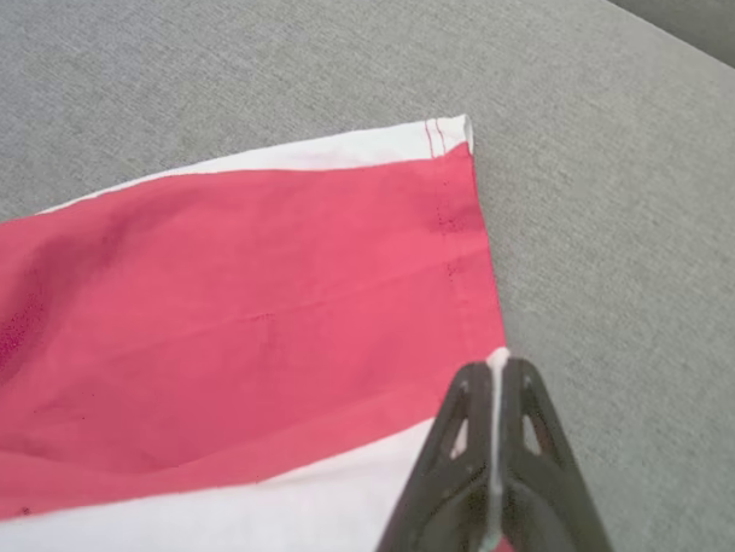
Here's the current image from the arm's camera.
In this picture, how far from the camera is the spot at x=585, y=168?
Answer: Roughly 0.26 meters.
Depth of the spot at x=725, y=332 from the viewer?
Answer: Roughly 0.22 meters.
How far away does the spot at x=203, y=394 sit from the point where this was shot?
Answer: Roughly 0.23 meters.
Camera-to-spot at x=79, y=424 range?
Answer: Roughly 0.24 meters.
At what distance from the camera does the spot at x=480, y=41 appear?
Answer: Roughly 0.30 meters.
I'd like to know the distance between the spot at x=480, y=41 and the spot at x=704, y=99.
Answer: Roughly 0.11 meters.
